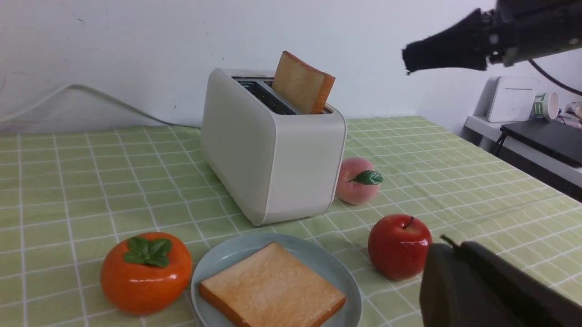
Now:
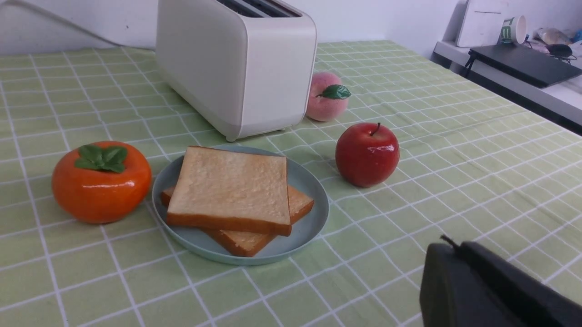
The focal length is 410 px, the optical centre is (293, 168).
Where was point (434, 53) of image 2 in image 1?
[465, 127]
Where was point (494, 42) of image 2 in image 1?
[526, 118]
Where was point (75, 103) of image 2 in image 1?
[124, 184]
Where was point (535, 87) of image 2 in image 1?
[569, 166]
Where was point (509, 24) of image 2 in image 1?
[541, 100]
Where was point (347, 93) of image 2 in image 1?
[380, 179]
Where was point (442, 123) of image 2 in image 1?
[475, 208]
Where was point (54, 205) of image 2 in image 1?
[100, 292]
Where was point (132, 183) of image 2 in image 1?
[174, 277]
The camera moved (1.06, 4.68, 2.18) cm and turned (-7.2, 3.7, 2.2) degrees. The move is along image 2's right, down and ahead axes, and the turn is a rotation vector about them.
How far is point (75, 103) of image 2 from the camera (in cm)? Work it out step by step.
Same point in image 1: (124, 184)
Lens distortion: small
With the camera's turn undone = (124, 184) rotated by (7.2, -3.7, -2.2) degrees = (91, 139)
Shift in y = 139 - 103 = 36 px
Pixels from centre = 139 - 168 = -29 px
Depth = (focal length × move down - pixels from centre × move ahead) / shift = (410 × 4.68 - (-29) × 2.18) / 36 = (1918.8 - (-63.22)) / 36 = 1982.02 / 36 = 55.1 cm
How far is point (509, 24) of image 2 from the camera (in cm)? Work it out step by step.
Same point in image 1: (541, 100)
Lens distortion: small
With the camera's turn undone = (541, 100) rotated by (7.2, -3.7, -2.2) degrees = (509, 40)
Shift in y = 40 - 24 = 16 px
Pixels from centre = 40 - 168 = -128 px
Depth = (focal length × move down - pixels from centre × move ahead) / shift = (410 × 4.68 - (-128) × 2.18) / 16 = (1918.8 - (-279.04)) / 16 = 2197.84 / 16 = 137.4 cm
